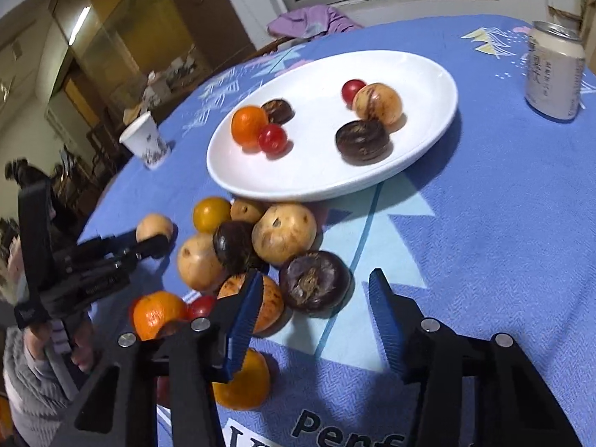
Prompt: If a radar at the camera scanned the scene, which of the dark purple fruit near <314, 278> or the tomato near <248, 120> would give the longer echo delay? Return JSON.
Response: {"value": "the tomato"}

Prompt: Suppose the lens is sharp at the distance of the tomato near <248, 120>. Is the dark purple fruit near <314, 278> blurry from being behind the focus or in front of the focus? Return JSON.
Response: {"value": "in front of the focus"}

